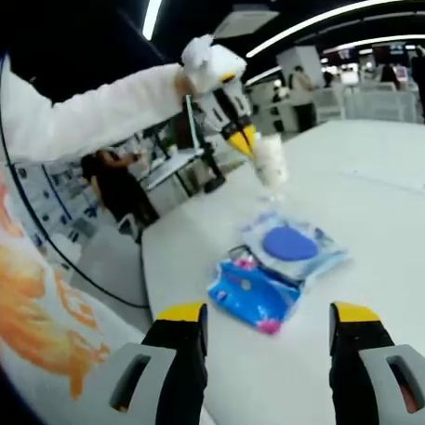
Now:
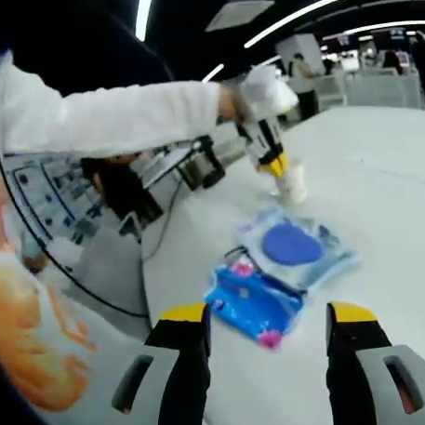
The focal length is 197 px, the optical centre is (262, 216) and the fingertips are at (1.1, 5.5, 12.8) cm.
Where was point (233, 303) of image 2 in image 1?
[236, 294]
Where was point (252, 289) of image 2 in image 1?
[254, 281]
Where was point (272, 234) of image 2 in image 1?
[272, 235]
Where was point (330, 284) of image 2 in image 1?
[325, 276]
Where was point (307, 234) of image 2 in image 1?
[304, 236]
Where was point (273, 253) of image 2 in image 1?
[273, 250]
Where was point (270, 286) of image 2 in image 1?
[270, 278]
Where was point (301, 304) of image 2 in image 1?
[299, 293]
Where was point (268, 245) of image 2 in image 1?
[268, 244]
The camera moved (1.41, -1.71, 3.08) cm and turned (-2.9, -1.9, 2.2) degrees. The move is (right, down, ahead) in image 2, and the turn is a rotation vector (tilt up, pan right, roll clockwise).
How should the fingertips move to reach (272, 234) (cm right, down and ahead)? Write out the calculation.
Match in image 1: (272, 235)
Lens distortion: too large to triangulate
Depth by eye ≈ 33.1 cm
Right of the camera = (x - centre x) * depth / focal length = (272 - 262) * 33.1 / 197 = 1.7 cm
Down from the camera = (y - centre y) * depth / focal length = (234 - 216) * 33.1 / 197 = 3.0 cm
Offset = (right, down, depth) - fingertips = (1.7, 3.0, 33.1) - (1.1, 5.5, 12.8) = (0.6, -2.5, 20.3) cm
Would the fingertips close on that exact spot? no
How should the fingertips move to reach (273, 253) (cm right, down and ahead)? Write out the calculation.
Match in image 1: (273, 250)
Lens distortion: small
Without the rotation = (273, 250) rotated by (2.9, 1.9, -2.2) degrees = (281, 239)
Parallax in y = 239 - 253 = -14 px
Pixels from centre = 239 - 216 = 23 px
Depth = (focal length * move down - pixels from centre * move ahead) / parallax = (197 * (-1.71) - 23 * 3.08) / (-14) = (-336.87 - 70.84) / (-14) = -407.71 / (-14) = 29.1 cm
Right of the camera = (x - centre x) * depth / focal length = (273 - 262) * 29.1 / 197 = 1.6 cm
Down from the camera = (y - centre y) * depth / focal length = (253 - 216) * 29.1 / 197 = 5.5 cm
Offset = (right, down, depth) - fingertips = (1.6, 5.5, 29.1) - (1.1, 5.5, 12.8) = (0.5, 0.0, 16.3) cm
Would the fingertips close on that exact spot? no
